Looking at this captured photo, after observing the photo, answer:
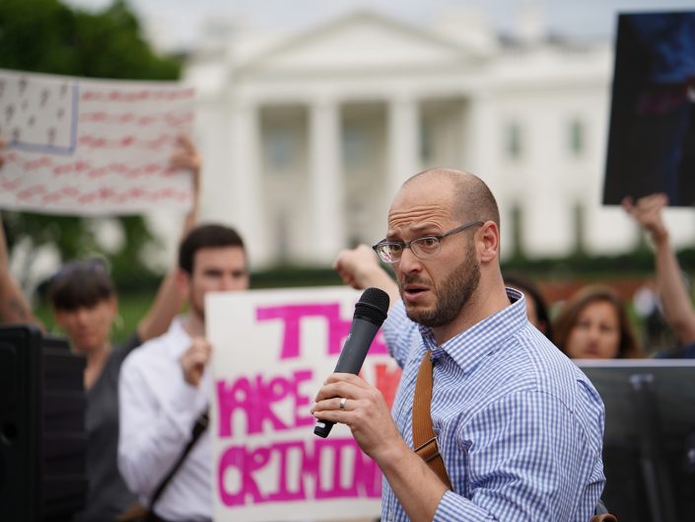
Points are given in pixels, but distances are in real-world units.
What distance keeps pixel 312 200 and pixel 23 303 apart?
1974 inches

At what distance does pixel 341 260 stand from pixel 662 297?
1.43m

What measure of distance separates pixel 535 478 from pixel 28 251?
30835 mm

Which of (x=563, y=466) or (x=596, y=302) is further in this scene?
(x=596, y=302)

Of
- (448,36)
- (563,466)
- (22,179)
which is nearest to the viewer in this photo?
(563,466)

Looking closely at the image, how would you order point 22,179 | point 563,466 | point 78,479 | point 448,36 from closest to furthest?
point 563,466 → point 78,479 → point 22,179 → point 448,36

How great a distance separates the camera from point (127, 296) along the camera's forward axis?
36.7 m

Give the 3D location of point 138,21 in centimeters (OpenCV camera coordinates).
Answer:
(-687, -788, 3209)

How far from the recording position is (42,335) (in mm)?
2598

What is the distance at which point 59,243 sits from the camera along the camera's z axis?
2950 centimetres

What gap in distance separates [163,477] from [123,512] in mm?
635

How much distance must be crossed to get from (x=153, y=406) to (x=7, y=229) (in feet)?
87.1

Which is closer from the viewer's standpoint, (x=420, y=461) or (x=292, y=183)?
(x=420, y=461)

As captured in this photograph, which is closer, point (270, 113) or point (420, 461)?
point (420, 461)

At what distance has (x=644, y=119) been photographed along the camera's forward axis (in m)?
3.77

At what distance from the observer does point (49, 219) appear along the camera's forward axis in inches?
1126

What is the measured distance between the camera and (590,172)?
57.1 metres

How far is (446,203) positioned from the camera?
6.81ft

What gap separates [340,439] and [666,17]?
2014 millimetres

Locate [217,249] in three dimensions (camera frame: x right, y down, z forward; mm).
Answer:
(-471, -43, 3529)

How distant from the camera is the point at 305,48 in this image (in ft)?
174

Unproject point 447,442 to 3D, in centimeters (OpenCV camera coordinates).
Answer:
(20, 37, 200)

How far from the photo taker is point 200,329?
357 centimetres
